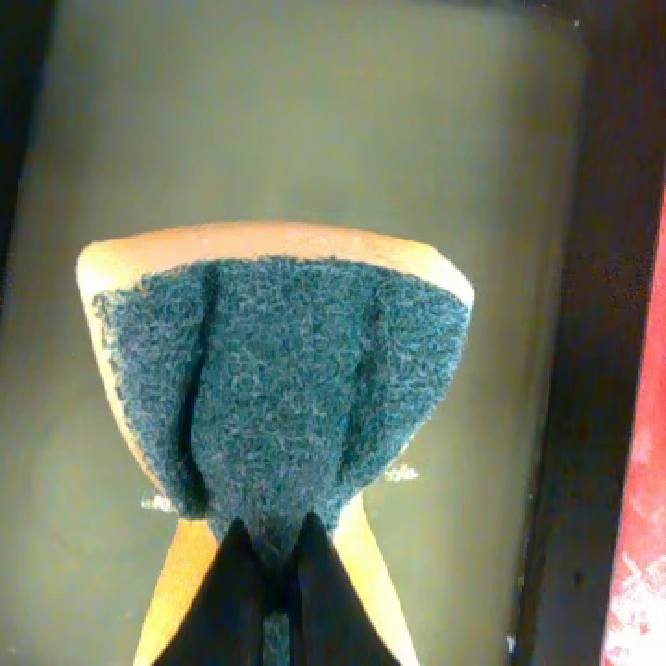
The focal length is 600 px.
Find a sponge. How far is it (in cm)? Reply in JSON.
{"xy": [278, 326], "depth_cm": 8.5}
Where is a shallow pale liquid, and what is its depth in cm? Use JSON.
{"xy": [374, 117], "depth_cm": 19.5}
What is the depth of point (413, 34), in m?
0.196
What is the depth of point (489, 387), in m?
0.192
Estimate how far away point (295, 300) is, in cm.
8.5
